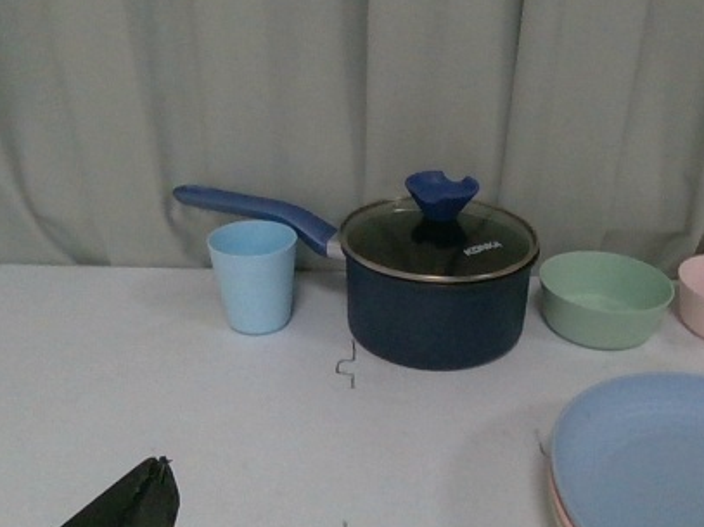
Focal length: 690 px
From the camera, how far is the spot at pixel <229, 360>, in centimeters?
58.6 centimeters
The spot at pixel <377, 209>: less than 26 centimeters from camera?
No
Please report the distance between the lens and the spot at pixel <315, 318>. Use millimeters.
648 millimeters
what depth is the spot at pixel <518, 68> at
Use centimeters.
58.9 centimeters
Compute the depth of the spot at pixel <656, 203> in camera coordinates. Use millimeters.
669 millimeters
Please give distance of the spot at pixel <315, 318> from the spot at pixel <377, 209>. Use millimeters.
117 millimeters
